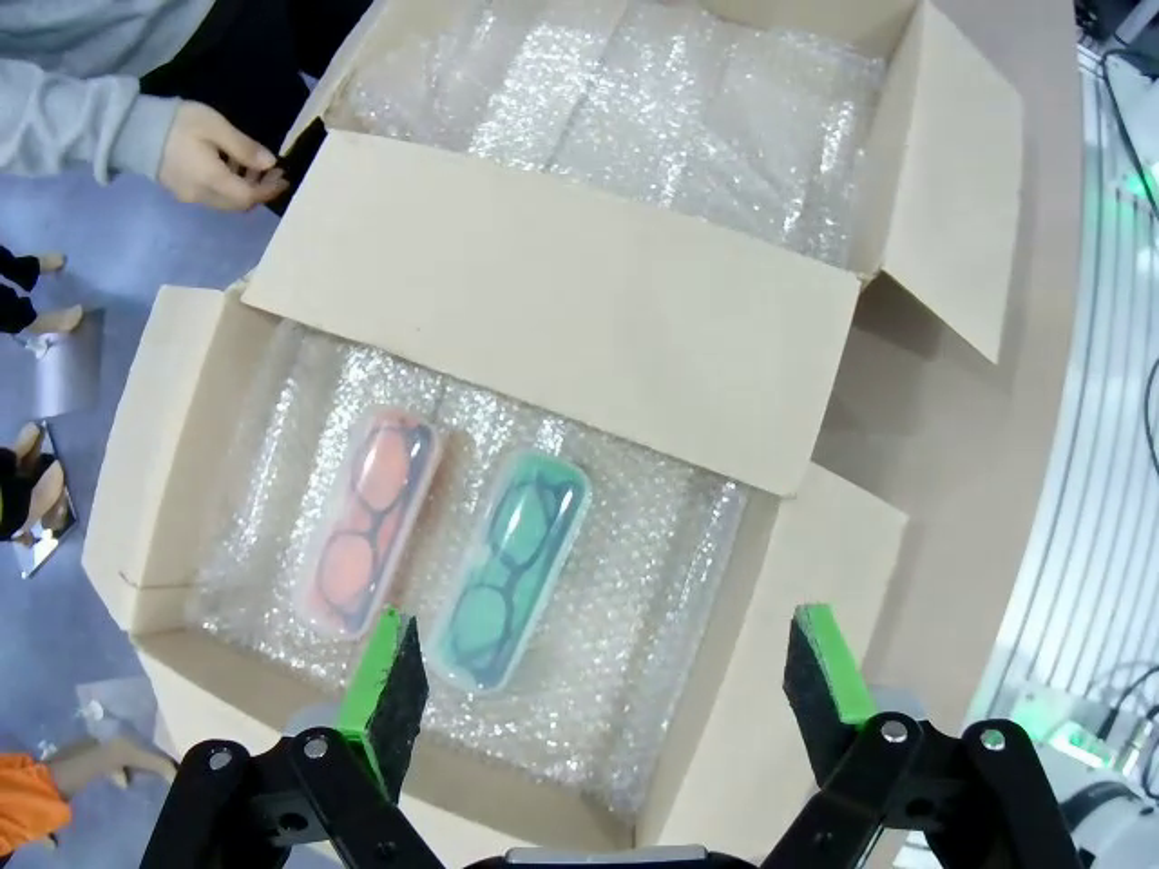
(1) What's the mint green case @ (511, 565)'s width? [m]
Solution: ~0.054 meters
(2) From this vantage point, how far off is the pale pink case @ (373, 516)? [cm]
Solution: ~43.8 centimeters
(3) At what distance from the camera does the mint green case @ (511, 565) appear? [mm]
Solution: ~398 millimeters
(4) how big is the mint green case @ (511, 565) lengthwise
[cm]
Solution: ~16.1 centimeters
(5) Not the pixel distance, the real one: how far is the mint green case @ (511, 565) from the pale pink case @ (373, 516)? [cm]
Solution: ~11.1 centimeters
